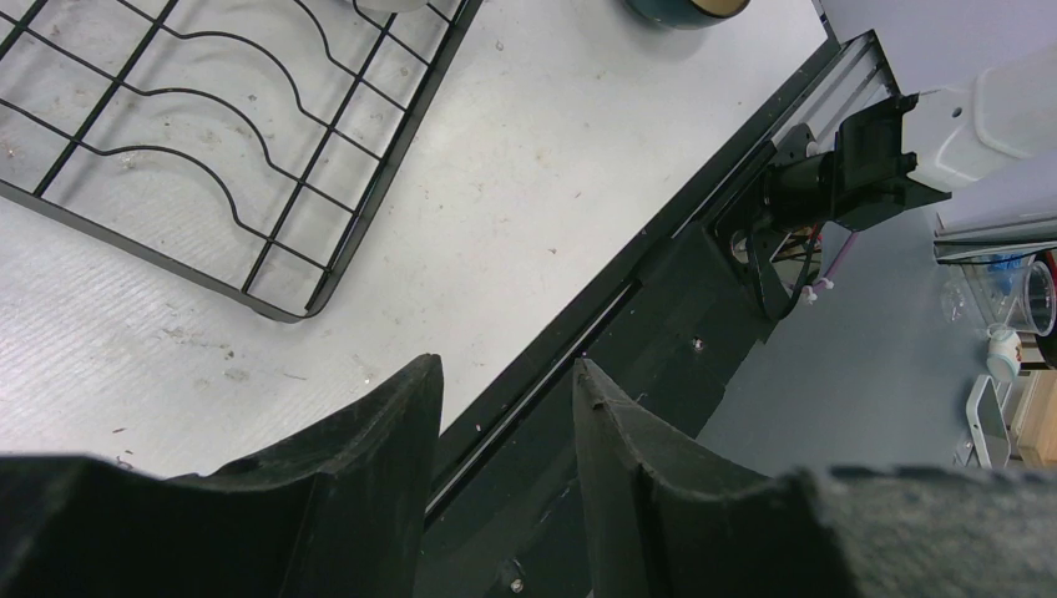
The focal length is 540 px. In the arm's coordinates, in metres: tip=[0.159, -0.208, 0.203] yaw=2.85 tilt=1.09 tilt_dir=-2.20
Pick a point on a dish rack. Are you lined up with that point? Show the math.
Dish rack: at (211, 118)
Where the gripper would land if it went straight down: (342, 363)
Error right in the image ≈ -0.076 m
Error up in the image ≈ 0.131 m
Image right, in the arm's axes = (cos(yaw), sin(yaw)) = (cos(2.85), sin(2.85)) = (-0.958, 0.287)
Image up, in the arm's axes = (-sin(yaw), cos(yaw)) = (-0.287, -0.958)
Move = error right · image right + error up · image up = -0.076 · (-0.958, 0.287) + 0.131 · (-0.287, -0.958) = (0.035, -0.147) m
Target = tip + move = (0.159, -0.208) + (0.035, -0.147) = (0.194, -0.355) m
Distance to move = √(0.035² + (-0.147)²) = 0.151 m
Lined up (within 0.02 m)? 0.151 ≥ 0.02, so no
